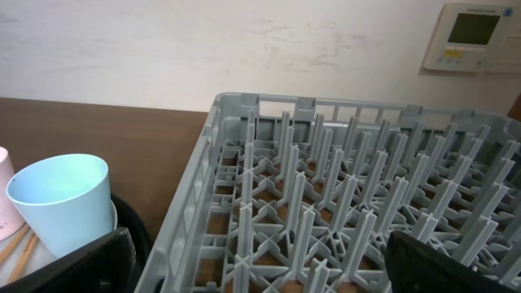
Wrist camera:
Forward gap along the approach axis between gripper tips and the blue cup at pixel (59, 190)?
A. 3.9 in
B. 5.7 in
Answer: B
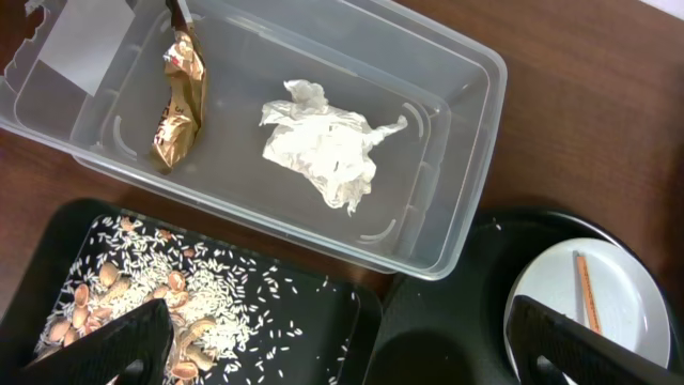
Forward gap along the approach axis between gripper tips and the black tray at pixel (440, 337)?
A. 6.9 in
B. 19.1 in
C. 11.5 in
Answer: A
